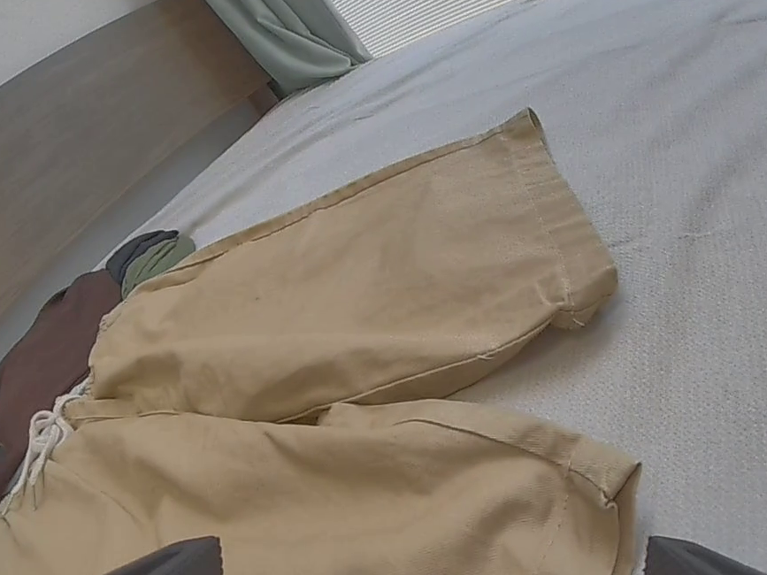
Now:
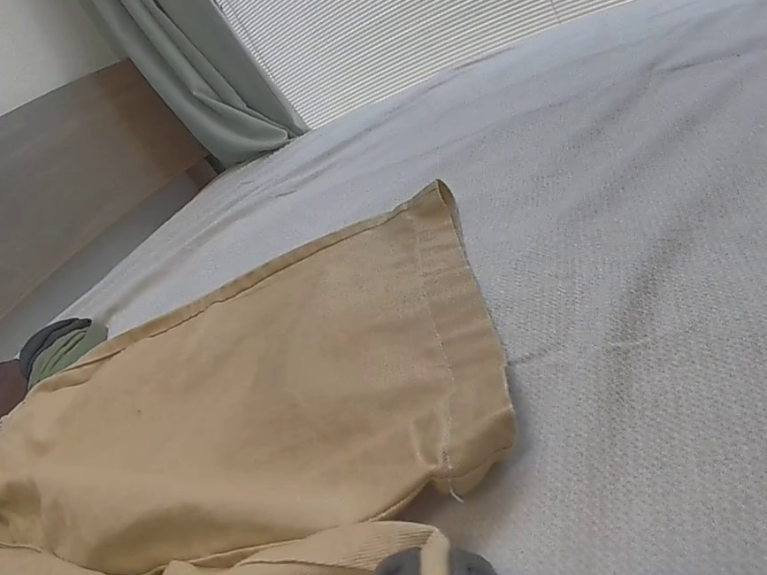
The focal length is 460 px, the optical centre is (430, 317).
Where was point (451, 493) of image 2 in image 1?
[574, 322]
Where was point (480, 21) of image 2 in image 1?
out of view
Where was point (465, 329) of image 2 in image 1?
[568, 222]
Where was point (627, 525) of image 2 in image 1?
[693, 344]
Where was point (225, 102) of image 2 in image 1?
[288, 28]
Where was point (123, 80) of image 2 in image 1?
[186, 7]
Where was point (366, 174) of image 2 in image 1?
[448, 101]
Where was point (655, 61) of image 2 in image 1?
[721, 12]
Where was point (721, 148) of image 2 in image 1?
out of view
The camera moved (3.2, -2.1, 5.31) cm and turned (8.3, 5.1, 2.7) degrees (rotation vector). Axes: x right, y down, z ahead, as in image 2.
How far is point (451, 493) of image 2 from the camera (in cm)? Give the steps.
In image 1: (574, 322)
Lens distortion: small
Corrected for the turn = (574, 322) rotated by (-8.3, -5.1, -2.7) degrees = (533, 383)
Disparity in y = 383 - 493 = -110 px
Pixels from centre = 383 - 317 = 66 px
Depth = (focal length * move down - pixels from centre * move ahead) / disparity = (460 * (-2.1) - 66 * 5.31) / (-110) = (-966 - 350.46) / (-110) = -1316.46 / (-110) = 12.0 cm
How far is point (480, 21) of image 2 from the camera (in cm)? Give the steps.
In image 1: out of view, so can't triangulate
Estimated depth ≈ 99.1 cm
